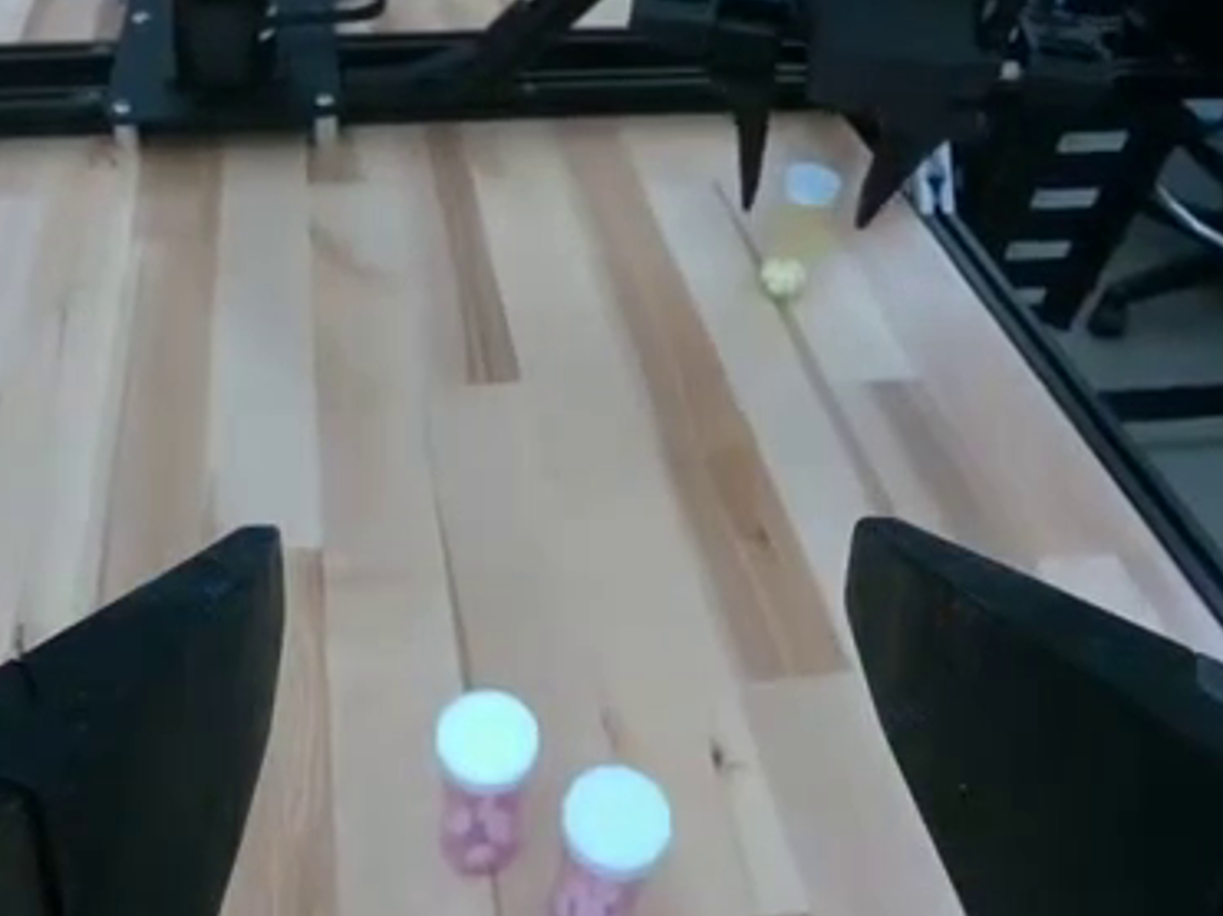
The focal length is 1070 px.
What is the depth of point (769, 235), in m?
0.543
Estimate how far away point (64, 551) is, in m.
0.384
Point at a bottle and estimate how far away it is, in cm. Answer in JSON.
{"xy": [482, 723], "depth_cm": 27.4}
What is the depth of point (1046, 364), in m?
0.479
